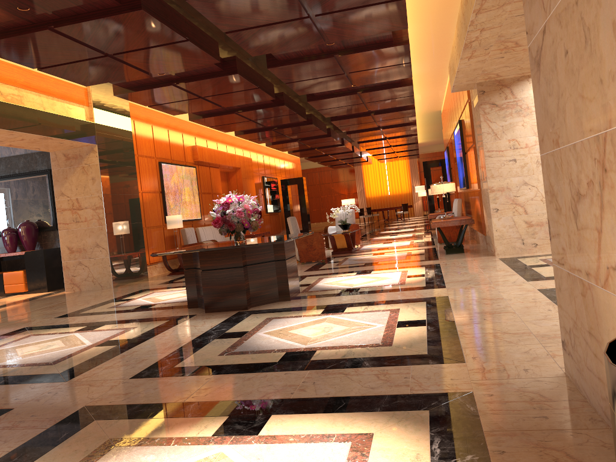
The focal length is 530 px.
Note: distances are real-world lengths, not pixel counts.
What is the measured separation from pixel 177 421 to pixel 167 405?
31 centimetres

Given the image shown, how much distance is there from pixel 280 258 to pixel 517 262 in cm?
341

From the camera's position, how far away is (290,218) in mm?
10579

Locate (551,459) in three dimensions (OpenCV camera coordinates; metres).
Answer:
(0.92, 0.94, 2.00)

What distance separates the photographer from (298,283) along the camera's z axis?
6774mm

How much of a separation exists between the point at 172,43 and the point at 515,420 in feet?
19.1

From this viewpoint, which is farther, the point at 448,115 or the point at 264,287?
the point at 448,115

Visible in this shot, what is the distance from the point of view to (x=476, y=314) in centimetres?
454

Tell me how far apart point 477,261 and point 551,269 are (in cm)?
156

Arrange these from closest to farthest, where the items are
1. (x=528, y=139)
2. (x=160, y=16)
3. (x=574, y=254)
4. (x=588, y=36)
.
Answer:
(x=588, y=36)
(x=574, y=254)
(x=160, y=16)
(x=528, y=139)

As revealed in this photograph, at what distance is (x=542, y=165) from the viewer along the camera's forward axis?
2.90 metres

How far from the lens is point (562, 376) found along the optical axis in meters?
2.86

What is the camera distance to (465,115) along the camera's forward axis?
1023 cm

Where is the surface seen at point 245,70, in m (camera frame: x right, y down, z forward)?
(-1.02, -2.29, 8.73)

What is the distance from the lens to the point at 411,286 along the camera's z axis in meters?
6.37

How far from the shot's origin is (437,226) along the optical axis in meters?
9.22

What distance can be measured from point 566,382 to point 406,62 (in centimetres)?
684

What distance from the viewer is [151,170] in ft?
39.9

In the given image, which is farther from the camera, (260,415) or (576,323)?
(260,415)

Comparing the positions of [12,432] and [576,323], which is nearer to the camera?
[576,323]

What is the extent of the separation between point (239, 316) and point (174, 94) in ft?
16.0

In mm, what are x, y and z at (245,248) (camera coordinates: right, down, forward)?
(-727, 445, 6160)

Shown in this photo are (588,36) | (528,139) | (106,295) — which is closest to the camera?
(588,36)
